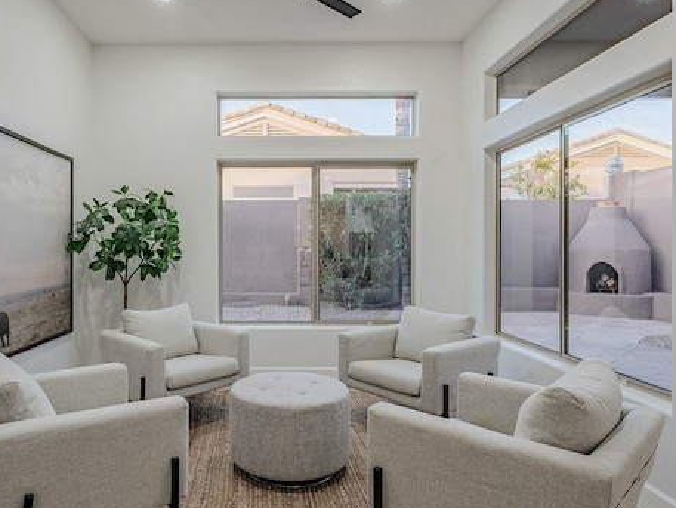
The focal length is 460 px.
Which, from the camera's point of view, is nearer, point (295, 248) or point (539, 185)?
point (539, 185)

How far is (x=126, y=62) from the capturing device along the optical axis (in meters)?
4.42

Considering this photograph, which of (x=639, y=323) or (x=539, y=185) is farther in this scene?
(x=539, y=185)

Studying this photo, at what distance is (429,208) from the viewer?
15.7 ft

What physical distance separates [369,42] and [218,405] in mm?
3685

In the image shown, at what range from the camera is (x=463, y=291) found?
4.81 metres

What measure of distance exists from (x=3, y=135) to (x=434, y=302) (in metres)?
3.92

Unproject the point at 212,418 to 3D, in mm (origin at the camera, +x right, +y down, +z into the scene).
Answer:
(-984, 1273, 3538)

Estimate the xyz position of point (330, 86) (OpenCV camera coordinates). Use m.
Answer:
(-0.09, -1.67, 4.65)

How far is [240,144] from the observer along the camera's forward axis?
4.58 metres

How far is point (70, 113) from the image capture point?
3.91m

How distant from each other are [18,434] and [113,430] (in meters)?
0.32

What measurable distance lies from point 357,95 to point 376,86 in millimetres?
207

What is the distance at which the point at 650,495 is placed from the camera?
2.53 metres

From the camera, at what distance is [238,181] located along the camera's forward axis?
479 centimetres

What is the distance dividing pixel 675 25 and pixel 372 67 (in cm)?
271

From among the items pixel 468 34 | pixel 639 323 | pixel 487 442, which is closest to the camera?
pixel 487 442

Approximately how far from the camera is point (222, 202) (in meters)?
4.78

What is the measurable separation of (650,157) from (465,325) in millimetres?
1571

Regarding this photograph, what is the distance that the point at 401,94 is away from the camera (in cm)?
477

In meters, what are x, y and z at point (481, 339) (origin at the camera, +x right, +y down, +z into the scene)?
(1.03, 0.62, 3.52)

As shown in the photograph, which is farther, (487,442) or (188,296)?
(188,296)

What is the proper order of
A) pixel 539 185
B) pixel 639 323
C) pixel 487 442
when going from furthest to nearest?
pixel 539 185, pixel 639 323, pixel 487 442
